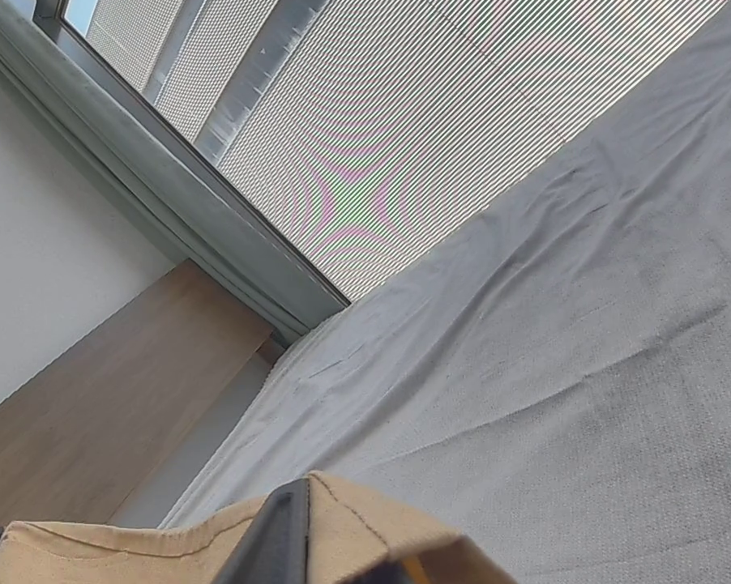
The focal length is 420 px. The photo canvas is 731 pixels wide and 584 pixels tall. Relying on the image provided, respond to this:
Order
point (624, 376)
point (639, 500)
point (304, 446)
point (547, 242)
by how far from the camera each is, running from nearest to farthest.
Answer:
1. point (639, 500)
2. point (624, 376)
3. point (547, 242)
4. point (304, 446)

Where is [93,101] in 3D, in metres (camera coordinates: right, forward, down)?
(-0.861, 1.087, -0.608)

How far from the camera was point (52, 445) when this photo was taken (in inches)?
31.37

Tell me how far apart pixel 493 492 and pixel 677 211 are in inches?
12.11

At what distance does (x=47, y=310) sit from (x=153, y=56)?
885mm

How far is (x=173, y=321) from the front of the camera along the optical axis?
1.191 m

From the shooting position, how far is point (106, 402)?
0.942m

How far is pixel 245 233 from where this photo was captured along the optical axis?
121.3 cm

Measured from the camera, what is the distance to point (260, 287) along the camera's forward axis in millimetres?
1287

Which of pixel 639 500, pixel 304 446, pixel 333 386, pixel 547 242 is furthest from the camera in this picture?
pixel 333 386

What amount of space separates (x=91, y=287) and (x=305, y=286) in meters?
0.664

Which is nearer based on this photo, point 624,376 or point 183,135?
point 624,376

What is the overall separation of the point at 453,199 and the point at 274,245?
0.538m

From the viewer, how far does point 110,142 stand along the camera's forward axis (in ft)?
3.704

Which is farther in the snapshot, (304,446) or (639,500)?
(304,446)

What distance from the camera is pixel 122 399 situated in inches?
38.28

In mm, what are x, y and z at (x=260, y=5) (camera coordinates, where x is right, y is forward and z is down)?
(-266, 957, -773)

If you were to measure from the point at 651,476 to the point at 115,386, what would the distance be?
1133 millimetres

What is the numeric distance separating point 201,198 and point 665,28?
1.287m

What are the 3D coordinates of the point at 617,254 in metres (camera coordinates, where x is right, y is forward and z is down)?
(0.257, 0.398, -0.034)

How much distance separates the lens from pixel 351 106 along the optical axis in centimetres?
103.2

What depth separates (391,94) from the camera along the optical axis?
3.223 ft
